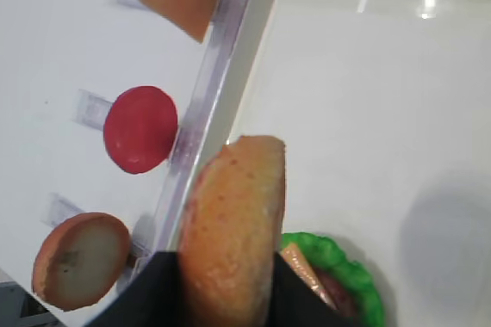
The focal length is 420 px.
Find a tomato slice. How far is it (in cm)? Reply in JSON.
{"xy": [139, 129], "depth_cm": 36.3}
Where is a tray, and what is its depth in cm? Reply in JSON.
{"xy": [344, 129], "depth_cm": 32.6}
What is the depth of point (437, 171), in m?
0.290
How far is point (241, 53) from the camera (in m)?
0.369
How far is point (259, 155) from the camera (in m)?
0.113
